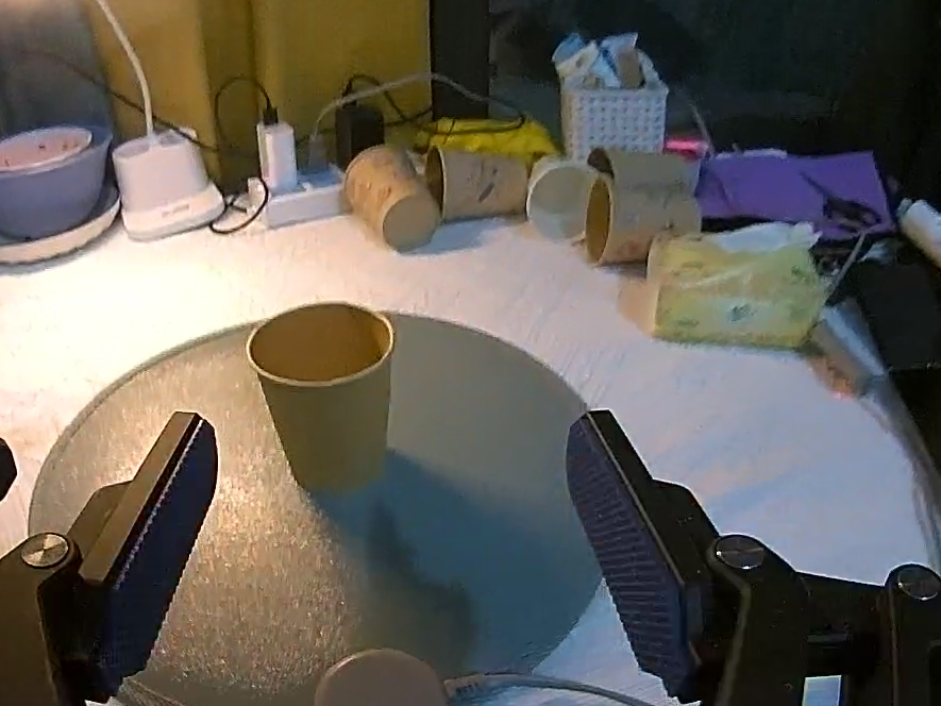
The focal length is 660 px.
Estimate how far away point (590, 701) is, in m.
0.208
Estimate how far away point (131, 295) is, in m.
0.511
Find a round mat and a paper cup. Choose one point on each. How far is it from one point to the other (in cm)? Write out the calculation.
Round mat: at (486, 574), depth ≈ 26.8 cm
Paper cup: at (323, 393), depth ≈ 27.9 cm
Gap across the image ≈ 11.0 cm
Depth gap = 27.9 − 26.8 = 1.1 cm
Straight-line distance = √(gap across the image² + depth gap²) = √(11.0² + 1.1²) = 11.1 cm
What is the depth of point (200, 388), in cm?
39.6
